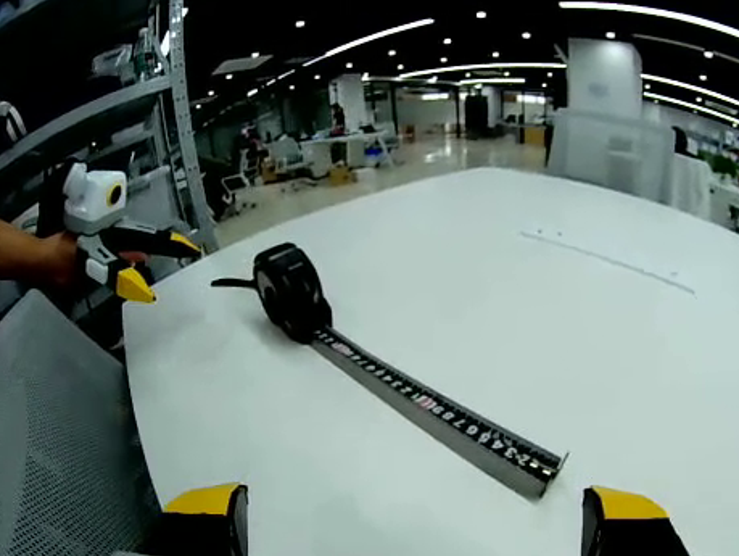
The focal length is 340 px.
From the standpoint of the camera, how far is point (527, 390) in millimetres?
221

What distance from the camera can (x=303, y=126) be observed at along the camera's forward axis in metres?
5.721

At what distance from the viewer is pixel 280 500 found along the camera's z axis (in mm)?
173

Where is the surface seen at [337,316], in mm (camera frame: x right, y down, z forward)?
(-33, 39, 347)

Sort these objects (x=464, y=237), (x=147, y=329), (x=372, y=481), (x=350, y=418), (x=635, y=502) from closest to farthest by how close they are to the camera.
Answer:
(x=635, y=502)
(x=372, y=481)
(x=350, y=418)
(x=147, y=329)
(x=464, y=237)

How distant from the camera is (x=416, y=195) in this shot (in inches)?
28.40

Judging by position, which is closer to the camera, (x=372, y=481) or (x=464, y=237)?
(x=372, y=481)

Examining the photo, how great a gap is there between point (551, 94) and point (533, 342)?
6.091 metres

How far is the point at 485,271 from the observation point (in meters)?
0.388

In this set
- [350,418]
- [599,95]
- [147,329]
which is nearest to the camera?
[350,418]

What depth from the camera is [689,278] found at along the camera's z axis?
31.8 centimetres

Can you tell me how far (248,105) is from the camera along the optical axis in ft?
17.503

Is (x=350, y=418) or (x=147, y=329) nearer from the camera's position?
(x=350, y=418)

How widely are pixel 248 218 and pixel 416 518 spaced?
12.614ft

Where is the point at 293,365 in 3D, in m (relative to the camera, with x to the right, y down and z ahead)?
(-0.068, 0.075, 0.289)

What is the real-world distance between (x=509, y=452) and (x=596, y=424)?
74 mm

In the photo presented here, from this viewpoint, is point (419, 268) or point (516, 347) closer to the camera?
point (516, 347)

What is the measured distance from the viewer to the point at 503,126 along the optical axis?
5.163 metres

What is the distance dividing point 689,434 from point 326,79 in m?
6.634

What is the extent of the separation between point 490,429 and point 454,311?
0.149 m

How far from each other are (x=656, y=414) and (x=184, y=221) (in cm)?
142.9

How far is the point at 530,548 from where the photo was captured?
12.1cm

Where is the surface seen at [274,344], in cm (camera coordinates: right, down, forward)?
(-9.4, 6.2, 32.1)
